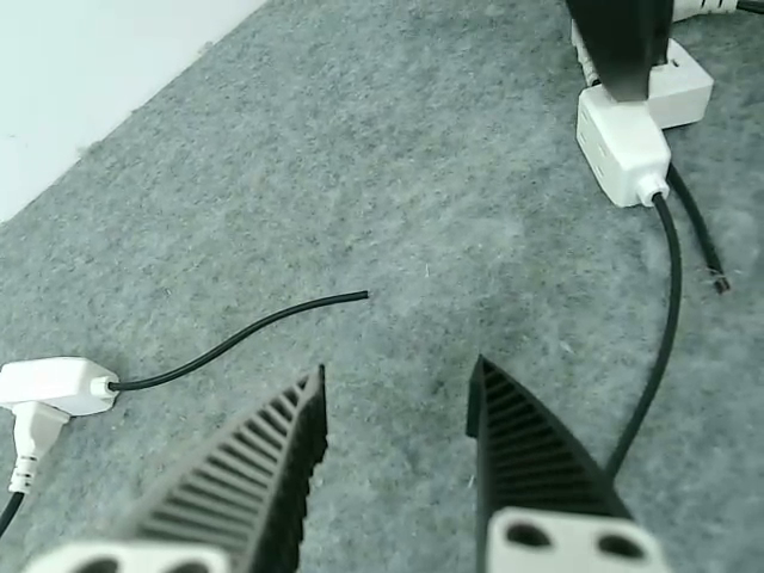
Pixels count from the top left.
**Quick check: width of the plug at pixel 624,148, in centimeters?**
3 centimeters

